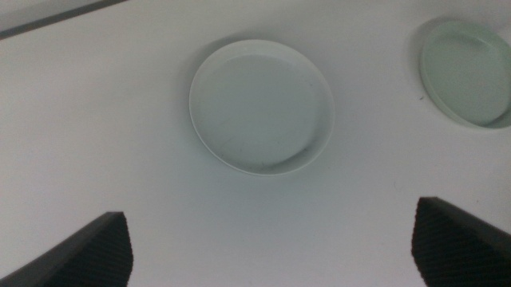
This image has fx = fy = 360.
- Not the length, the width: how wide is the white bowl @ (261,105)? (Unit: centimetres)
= 18.7
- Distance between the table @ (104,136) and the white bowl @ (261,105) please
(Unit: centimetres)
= 19.7
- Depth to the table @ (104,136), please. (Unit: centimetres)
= 42.4
